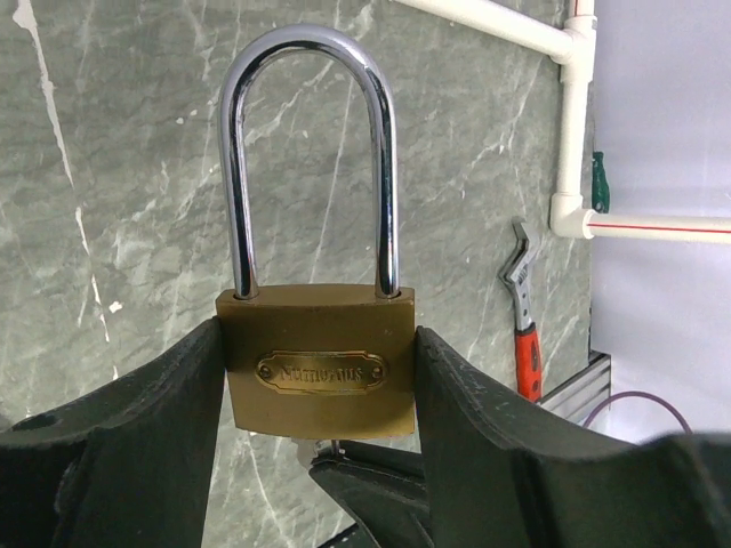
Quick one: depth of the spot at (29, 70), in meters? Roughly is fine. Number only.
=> 0.25
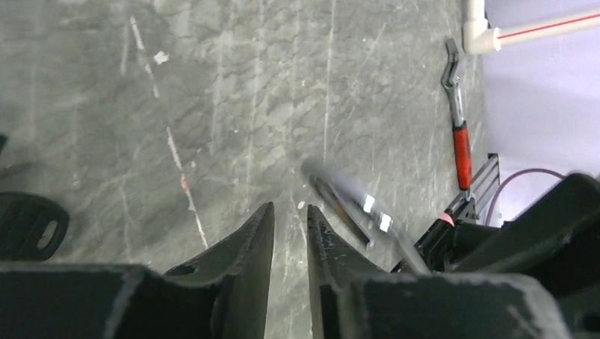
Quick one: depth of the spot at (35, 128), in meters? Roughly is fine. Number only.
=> 0.14
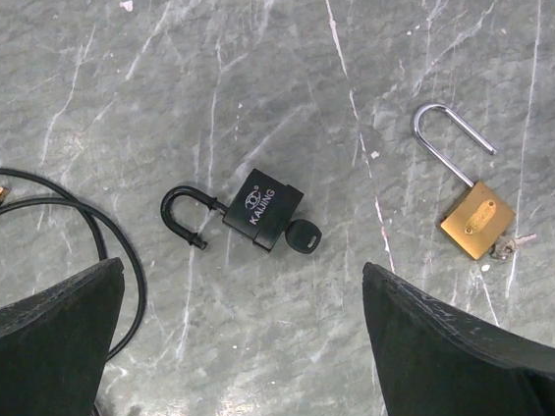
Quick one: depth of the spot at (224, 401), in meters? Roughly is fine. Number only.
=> 0.35
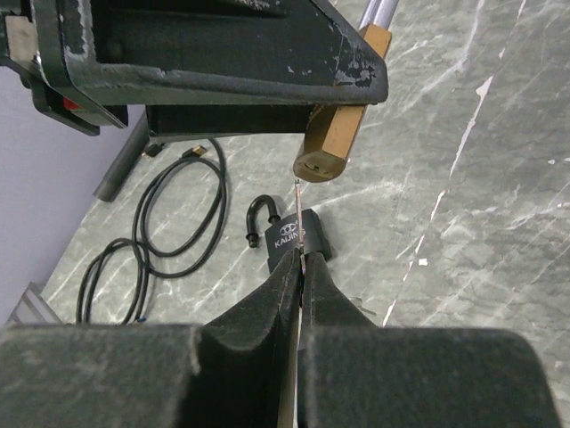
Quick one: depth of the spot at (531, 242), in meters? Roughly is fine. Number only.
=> 0.26
